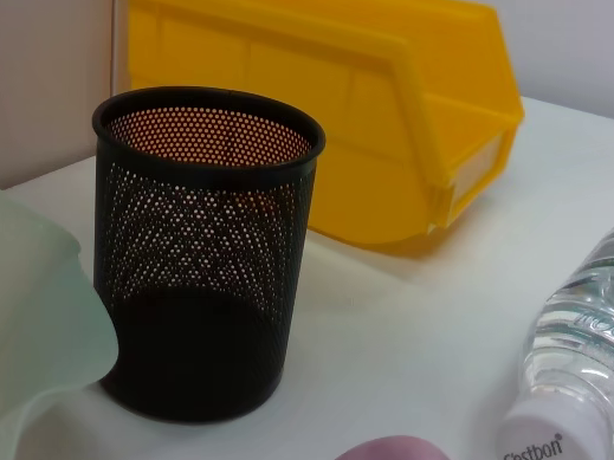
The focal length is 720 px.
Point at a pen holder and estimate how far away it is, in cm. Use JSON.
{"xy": [204, 251], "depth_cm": 23.9}
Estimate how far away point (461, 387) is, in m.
0.301
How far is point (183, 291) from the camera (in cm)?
24.7
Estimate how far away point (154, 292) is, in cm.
24.9
